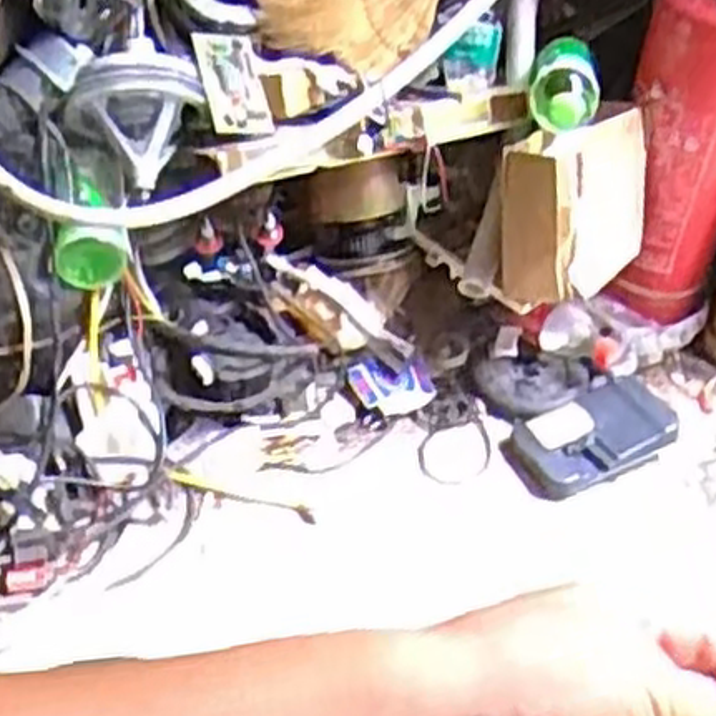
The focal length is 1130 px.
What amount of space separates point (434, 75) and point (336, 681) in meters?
0.947

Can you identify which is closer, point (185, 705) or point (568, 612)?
point (185, 705)

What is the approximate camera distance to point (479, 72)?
1.240 m

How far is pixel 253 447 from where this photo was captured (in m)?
1.176

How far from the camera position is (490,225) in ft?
3.928

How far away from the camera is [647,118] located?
47.38 inches

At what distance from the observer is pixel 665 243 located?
50.27 inches

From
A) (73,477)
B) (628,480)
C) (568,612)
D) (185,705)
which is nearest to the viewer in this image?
(185,705)

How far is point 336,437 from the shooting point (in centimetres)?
122.3

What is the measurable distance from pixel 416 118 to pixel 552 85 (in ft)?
0.493

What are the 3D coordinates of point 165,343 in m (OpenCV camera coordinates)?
(-0.203, -0.016, 1.186)

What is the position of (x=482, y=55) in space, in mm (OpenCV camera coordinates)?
(136, -329, 1222)

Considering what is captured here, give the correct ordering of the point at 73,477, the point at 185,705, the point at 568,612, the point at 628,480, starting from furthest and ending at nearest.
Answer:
the point at 628,480
the point at 73,477
the point at 568,612
the point at 185,705

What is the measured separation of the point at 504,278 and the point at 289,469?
300 mm

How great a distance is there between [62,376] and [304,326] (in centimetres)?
25.9

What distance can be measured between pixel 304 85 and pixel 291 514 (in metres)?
0.440

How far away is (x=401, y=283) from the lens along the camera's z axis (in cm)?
126.1

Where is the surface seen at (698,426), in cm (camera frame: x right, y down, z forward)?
(39.1, 7.8, 130.4)

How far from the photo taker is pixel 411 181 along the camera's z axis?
1230 millimetres

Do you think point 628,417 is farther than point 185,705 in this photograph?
Yes

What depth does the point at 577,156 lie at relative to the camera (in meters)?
1.090

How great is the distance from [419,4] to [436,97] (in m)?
0.113

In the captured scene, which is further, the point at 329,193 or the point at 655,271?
the point at 655,271
